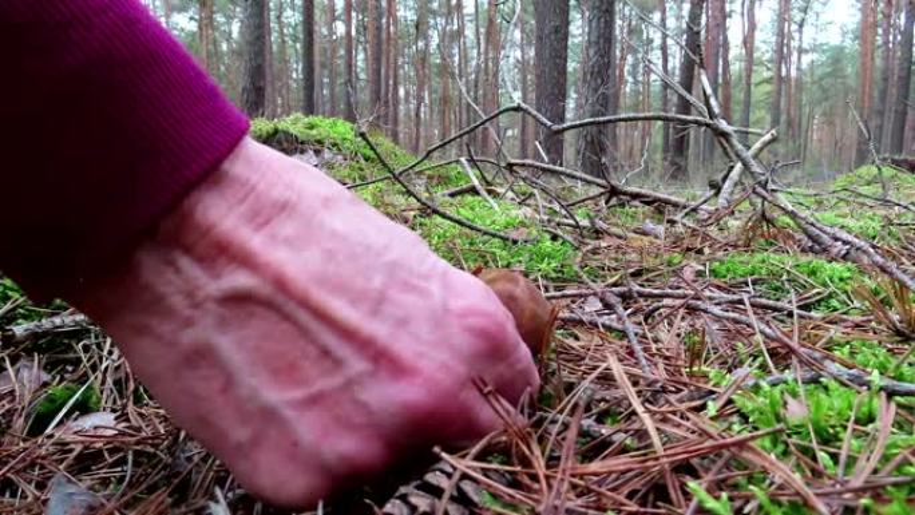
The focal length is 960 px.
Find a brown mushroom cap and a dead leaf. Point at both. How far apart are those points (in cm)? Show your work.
Brown mushroom cap: at (523, 306), depth ~ 28.5 cm
Dead leaf: at (92, 424), depth ~ 31.3 cm
Offset in the image plane ~ 14.5 cm
Depth offset = 31.3 - 28.5 = 2.8 cm
Straight-line distance = sqrt(offset in the image plane**2 + depth offset**2) = sqrt(14.5**2 + 2.8**2) = 14.8 cm
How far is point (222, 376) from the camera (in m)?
0.248
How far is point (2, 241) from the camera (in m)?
0.250
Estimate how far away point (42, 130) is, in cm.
23.7
